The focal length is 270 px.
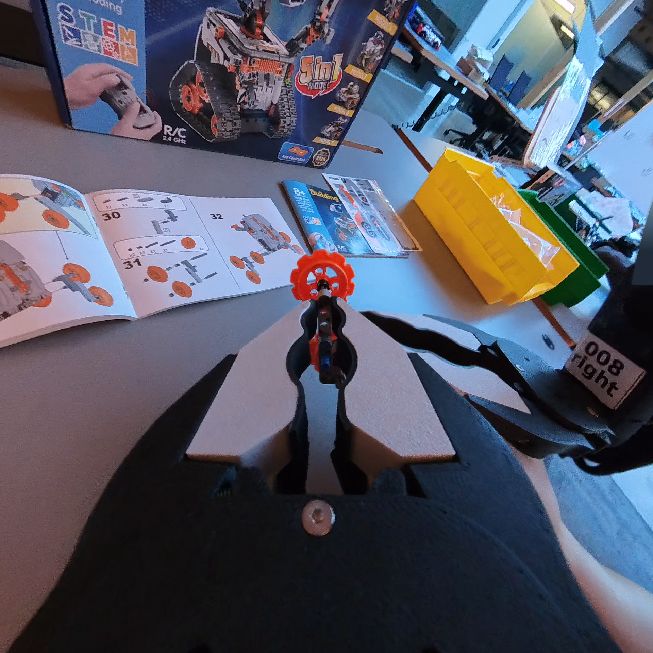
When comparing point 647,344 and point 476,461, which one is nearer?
point 476,461

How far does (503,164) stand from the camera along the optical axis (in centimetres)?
119.8

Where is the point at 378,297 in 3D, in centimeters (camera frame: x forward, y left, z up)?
(35.0, -6.6, 3.7)

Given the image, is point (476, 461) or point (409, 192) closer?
point (476, 461)

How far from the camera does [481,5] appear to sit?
430.1 cm

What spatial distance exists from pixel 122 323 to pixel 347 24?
361 mm

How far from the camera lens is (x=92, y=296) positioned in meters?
0.179

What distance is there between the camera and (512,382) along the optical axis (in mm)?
161

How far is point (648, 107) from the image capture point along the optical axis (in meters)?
2.437

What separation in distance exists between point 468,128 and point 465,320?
235.07 inches

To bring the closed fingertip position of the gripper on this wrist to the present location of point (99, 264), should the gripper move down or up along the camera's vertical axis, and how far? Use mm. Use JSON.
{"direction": "up", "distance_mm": 30}

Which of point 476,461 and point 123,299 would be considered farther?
point 123,299

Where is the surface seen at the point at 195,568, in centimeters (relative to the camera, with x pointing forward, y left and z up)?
(4.4, 2.1, -3.9)

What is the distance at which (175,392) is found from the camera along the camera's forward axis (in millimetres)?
189

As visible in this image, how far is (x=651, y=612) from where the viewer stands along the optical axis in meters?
0.219

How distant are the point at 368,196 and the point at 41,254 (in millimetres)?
425

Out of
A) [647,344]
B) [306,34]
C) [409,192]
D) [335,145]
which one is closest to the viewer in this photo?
[647,344]

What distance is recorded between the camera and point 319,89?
0.325 m

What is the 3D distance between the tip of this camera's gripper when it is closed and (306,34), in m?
0.301

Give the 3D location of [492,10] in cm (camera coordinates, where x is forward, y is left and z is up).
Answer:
(445.7, -270.8, 514.8)

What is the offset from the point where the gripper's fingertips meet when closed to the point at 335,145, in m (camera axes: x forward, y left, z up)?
(0.258, -0.014, 0.257)

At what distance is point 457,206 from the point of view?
491 mm

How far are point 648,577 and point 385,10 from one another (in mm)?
2575

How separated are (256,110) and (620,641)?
1.843ft

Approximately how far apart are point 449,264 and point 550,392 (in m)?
0.388

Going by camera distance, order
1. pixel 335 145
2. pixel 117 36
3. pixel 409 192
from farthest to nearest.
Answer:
pixel 409 192, pixel 335 145, pixel 117 36

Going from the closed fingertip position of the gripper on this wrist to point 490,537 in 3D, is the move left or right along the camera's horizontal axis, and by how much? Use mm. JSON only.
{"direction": "right", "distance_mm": 30}
